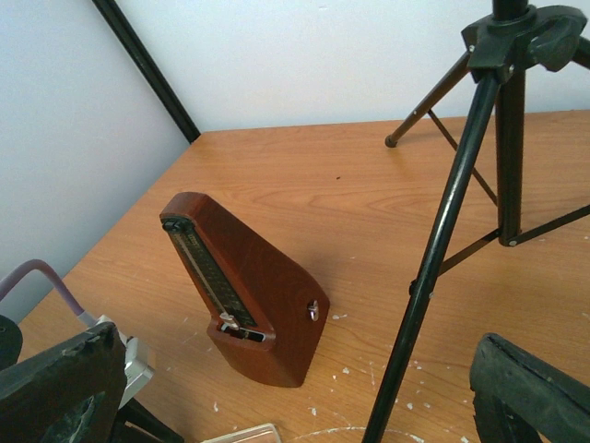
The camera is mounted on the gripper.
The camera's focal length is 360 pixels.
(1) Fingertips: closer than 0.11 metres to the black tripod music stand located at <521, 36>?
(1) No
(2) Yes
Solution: 1
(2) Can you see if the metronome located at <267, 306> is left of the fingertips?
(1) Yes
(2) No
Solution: 1
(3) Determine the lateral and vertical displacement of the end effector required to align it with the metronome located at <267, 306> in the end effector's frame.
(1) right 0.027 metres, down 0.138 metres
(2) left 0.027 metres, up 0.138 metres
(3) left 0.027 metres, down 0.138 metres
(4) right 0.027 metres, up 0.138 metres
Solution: 3
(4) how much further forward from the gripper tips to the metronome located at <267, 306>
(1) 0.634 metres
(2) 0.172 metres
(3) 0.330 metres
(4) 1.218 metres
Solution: 2
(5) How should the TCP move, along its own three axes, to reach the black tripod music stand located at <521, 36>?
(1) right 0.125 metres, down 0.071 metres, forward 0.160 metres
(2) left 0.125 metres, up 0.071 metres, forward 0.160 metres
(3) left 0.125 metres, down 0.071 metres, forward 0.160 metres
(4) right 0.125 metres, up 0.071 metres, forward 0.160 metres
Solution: 4
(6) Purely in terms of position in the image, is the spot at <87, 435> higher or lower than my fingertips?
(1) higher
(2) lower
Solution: 2
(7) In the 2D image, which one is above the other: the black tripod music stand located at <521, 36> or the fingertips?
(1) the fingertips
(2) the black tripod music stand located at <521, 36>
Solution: 2
